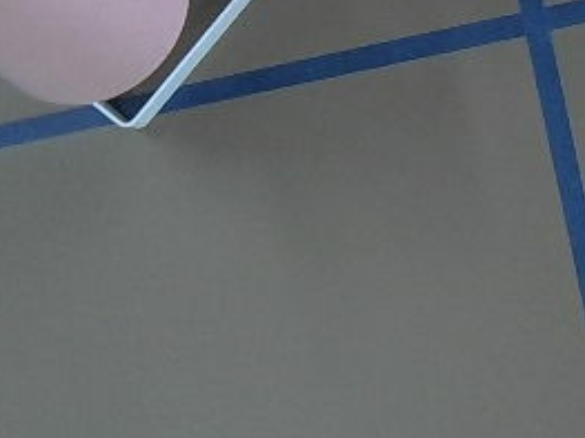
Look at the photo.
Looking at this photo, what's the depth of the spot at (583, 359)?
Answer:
Roughly 16.0 in.
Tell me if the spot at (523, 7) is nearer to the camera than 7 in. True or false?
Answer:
False.
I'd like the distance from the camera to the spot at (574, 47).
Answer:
Roughly 15.9 in.
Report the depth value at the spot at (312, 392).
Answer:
Roughly 17.0 in.
